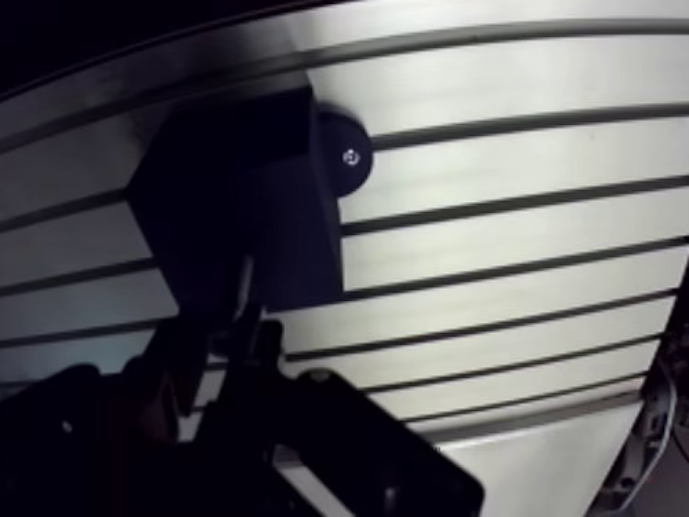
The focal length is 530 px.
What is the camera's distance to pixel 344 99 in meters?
0.24

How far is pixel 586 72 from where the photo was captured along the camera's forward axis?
0.771ft

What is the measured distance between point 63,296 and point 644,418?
509mm

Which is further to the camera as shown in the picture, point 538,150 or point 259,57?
point 538,150

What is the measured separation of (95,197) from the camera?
0.27m

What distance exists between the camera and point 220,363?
14.35 inches

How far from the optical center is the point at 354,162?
25.2 centimetres

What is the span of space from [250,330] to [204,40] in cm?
14.2

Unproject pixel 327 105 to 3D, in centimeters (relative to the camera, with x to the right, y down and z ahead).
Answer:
(-0.7, -7.3, 24.5)

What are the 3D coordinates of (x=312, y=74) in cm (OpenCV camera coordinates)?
(-1.4, -8.5, 23.5)

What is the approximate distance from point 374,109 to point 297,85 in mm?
39

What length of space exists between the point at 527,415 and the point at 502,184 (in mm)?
243

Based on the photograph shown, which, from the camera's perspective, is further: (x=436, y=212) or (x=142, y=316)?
(x=142, y=316)

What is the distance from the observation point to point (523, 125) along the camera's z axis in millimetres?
259

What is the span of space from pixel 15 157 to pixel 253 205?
0.16 meters

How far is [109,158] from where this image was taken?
255mm

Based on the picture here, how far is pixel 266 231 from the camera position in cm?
20.6

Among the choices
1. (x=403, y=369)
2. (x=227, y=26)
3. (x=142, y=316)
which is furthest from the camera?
(x=403, y=369)

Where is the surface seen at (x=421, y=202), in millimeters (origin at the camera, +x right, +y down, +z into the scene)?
(42, -30, 284)

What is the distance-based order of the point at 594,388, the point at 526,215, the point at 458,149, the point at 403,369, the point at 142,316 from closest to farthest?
the point at 458,149 < the point at 526,215 < the point at 142,316 < the point at 403,369 < the point at 594,388

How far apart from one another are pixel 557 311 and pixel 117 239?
0.29 metres

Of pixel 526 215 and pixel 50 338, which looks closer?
pixel 526 215

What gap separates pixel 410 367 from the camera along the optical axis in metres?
0.37
